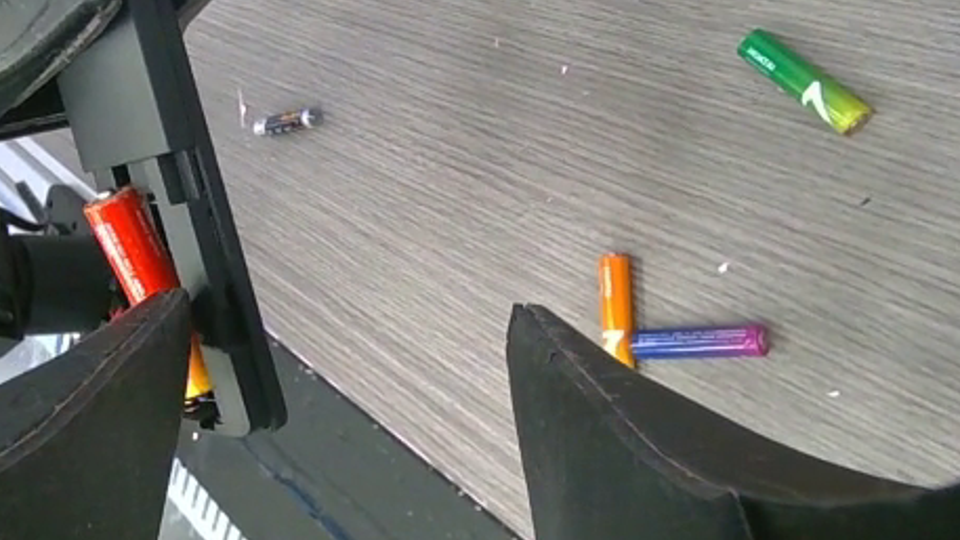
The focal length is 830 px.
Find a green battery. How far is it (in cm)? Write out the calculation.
Position in the image: (763, 49)
Edges: (745, 37), (859, 123)
Apparent size = sqrt((859 - 745)^2 + (123 - 37)^2) = 143 px
Physical size ≈ 4.2 cm
Distance = focal length * physical size / apparent size = 830 * 4.2 / 143 = 24.4 cm
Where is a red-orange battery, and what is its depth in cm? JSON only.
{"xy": [118, 215], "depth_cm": 15.4}
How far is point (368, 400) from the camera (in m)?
0.376
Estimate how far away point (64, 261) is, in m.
0.484
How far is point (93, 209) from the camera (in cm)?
15.5
